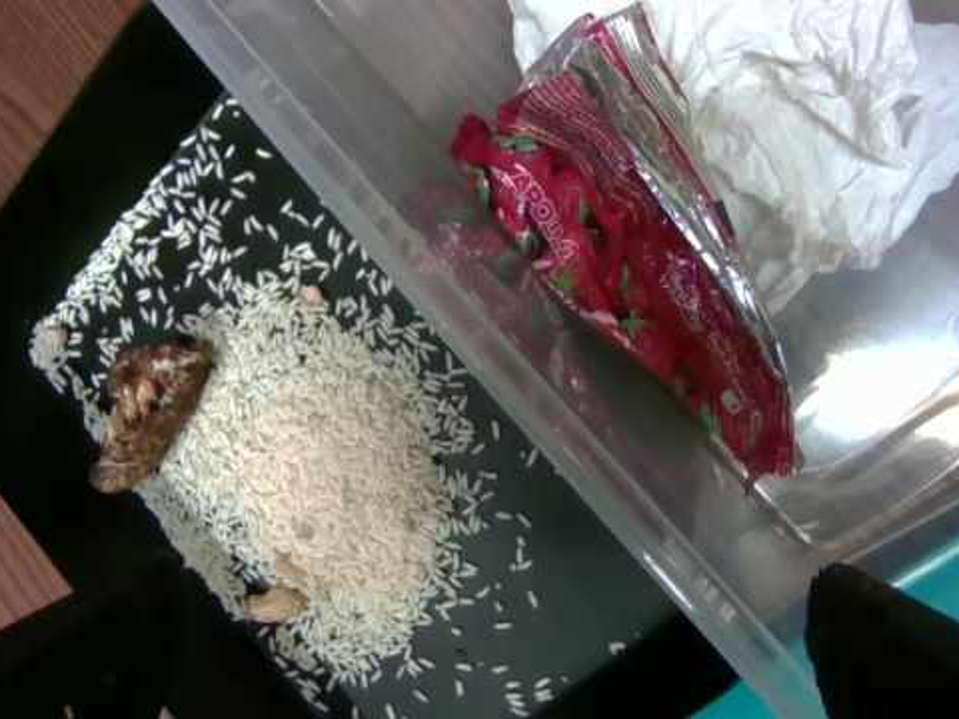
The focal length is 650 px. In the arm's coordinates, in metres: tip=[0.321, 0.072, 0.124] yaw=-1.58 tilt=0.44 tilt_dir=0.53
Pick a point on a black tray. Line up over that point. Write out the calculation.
Black tray: at (146, 98)
Spot straight below the gripper: (588, 434)
Error right in the picture ≈ -0.155 m
Error up in the picture ≈ 0.116 m
Picture right, in the arm's axes = (cos(yaw), sin(yaw)) = (cos(-1.58), sin(-1.58)) = (-0.009, -1.000)
Picture up, in the arm's axes = (-sin(yaw), cos(yaw)) = (1.000, -0.009)
Move = error right * picture right + error up * picture up = -0.155 * (-0.009, -1.000) + 0.116 * (1.000, -0.009) = (0.117, 0.154) m
Goal = tip + move = (0.321, 0.072) + (0.117, 0.154) = (0.438, 0.226) m
Length of the move = sqrt(0.117^2 + 0.154^2) = 0.193 m
Lined up to begin with (within 0.02 m)? 0.193 >= 0.02, so no
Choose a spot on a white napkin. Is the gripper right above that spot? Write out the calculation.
White napkin: at (848, 96)
Spot straight below the gripper: (588, 434)
Error right in the picture ≈ 0.067 m
Error up in the picture ≈ 0.096 m
Picture right, in the arm's axes = (cos(yaw), sin(yaw)) = (cos(-1.58), sin(-1.58)) = (-0.009, -1.000)
Picture up, in the arm's axes = (-sin(yaw), cos(yaw)) = (1.000, -0.009)
Move = error right * picture right + error up * picture up = 0.067 * (-0.009, -1.000) + 0.096 * (1.000, -0.009) = (0.095, -0.068) m
Goal = tip + move = (0.321, 0.072) + (0.095, -0.068) = (0.416, 0.004) m
Length of the move = sqrt(0.095^2 + (-0.068)^2) = 0.117 m
Lined up (within 0.02 m)? 0.117 >= 0.02, so no
